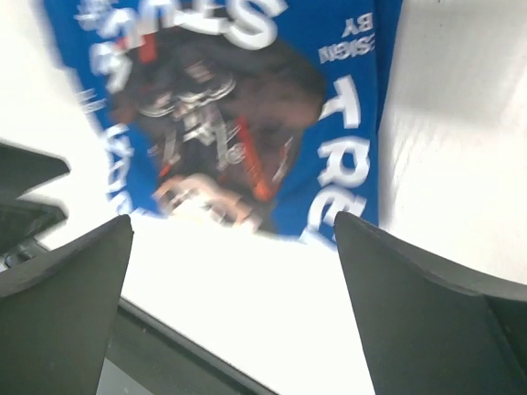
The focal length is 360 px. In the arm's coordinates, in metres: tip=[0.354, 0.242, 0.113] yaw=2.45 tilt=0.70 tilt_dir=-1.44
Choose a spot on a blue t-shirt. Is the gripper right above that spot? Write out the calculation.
Blue t-shirt: at (226, 69)
Going straight down, the gripper lands at: (305, 155)
Error right in the image ≈ -0.053 m
Error up in the image ≈ 0.047 m
Image right, in the arm's axes = (cos(yaw), sin(yaw)) = (cos(2.45), sin(2.45)) = (-0.770, 0.638)
Image up, in the arm's axes = (-sin(yaw), cos(yaw)) = (-0.638, -0.770)
Move = error right × image right + error up × image up = -0.053 × (-0.770, 0.638) + 0.047 × (-0.638, -0.770) = (0.011, -0.070) m
Target = tip + move = (0.354, 0.242) + (0.011, -0.070) = (0.365, 0.172) m
Distance to move = √(0.011² + (-0.070)²) = 0.071 m
Lined up (within 0.02 m)? 0.071 ≥ 0.02, so no
